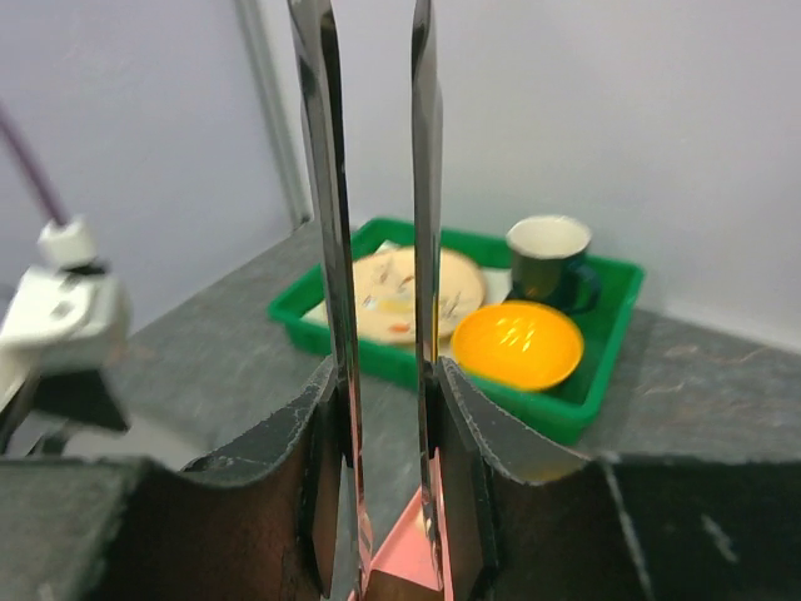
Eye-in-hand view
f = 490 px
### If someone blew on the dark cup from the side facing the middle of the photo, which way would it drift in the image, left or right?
right

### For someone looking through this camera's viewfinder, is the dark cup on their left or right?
right

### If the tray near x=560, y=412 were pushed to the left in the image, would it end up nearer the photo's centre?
yes

